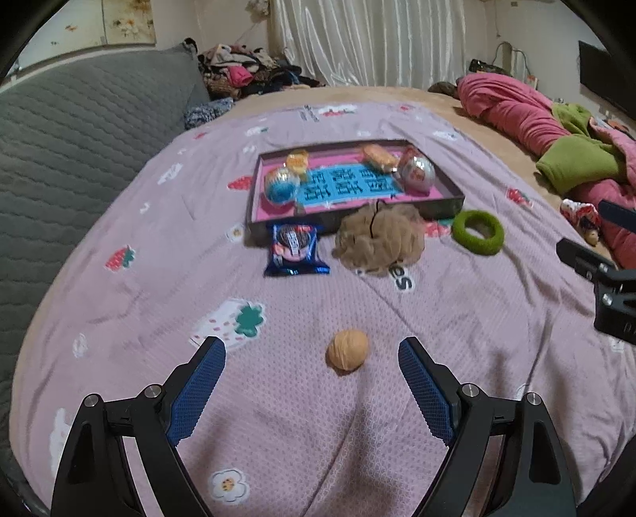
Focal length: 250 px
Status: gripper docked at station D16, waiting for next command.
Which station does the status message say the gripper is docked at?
The gripper is docked at station D16.
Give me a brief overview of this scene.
A bed with a patterned sheet has a tray on it holding a few shiny balls and small wrapped items, with some other small objects lying nearby. Clothes and bedding are piled towards the back and right, and a shiny curtain hangs behind the bed. Black gripper jaws with blue pads reach in from the bottom of the view.
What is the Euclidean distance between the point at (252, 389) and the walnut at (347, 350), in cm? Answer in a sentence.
Measured in 3D, the distance from the point at (252, 389) to the walnut at (347, 350) is 8.4 cm.
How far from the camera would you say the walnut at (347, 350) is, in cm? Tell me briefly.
The walnut at (347, 350) is at a depth of 18.3 cm.
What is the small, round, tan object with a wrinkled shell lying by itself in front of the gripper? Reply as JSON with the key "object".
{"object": "walnut"}
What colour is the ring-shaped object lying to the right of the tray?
The ring-shaped object is green.
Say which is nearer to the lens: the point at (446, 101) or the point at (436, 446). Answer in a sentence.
Between the point at (446, 101) and the point at (436, 446), the one that comes first in depth is the point at (436, 446).
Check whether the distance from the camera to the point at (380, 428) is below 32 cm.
Yes.
